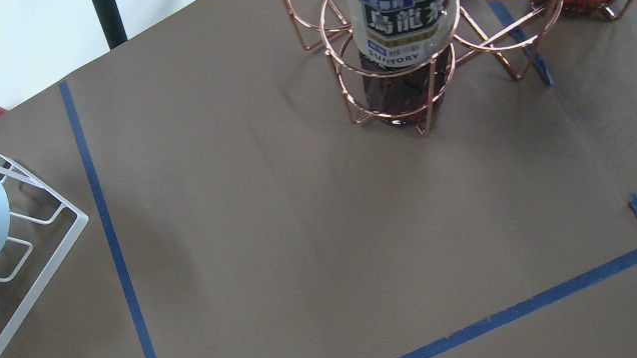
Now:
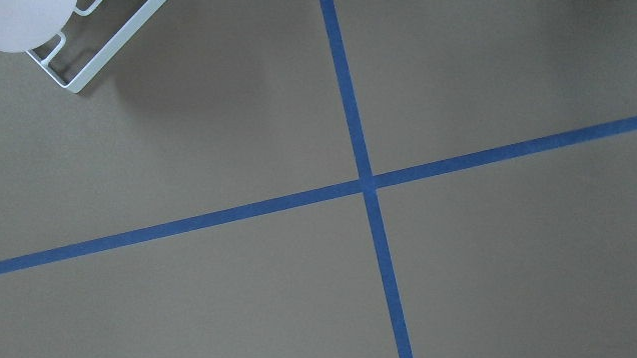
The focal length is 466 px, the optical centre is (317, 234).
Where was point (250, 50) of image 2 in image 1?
[82, 357]
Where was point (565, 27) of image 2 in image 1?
[324, 288]
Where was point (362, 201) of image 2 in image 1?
out of view
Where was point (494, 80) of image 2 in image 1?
[274, 346]
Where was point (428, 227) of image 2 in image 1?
out of view
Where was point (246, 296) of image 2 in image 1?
out of view
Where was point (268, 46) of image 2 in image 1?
[95, 351]
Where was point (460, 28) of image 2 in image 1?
[239, 306]
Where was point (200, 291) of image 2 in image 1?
out of view
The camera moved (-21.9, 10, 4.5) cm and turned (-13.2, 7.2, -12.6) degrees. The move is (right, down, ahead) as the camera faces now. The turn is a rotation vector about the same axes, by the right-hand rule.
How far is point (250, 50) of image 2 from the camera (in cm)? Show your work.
Same point in image 1: (82, 357)
Lens distortion: small
Without the rotation = (82, 357) rotated by (13.2, -7.2, 12.6) degrees = (-1, 190)
Shift in x = -1 - 250 = -251 px
Pixels from centre = -1 - 317 = -318 px
Depth = (focal length * move right - pixels from centre * move ahead) / shift = (466 * (-21.9) - (-318) * 4.5) / (-251) = (-10205.4 - (-1431)) / (-251) = -8774.4 / (-251) = 35.0 cm
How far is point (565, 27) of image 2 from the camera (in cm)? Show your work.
Same point in image 1: (324, 288)
Lens distortion: small
Without the rotation = (324, 288) rotated by (13.2, -7.2, 12.6) degrees = (265, 175)
Shift in x = 265 - 565 = -300 px
Pixels from centre = 265 - 317 = -52 px
Depth = (focal length * move right - pixels from centre * move ahead) / shift = (466 * (-21.9) - (-52) * 4.5) / (-300) = (-10205.4 - (-234)) / (-300) = -9971.4 / (-300) = 33.2 cm
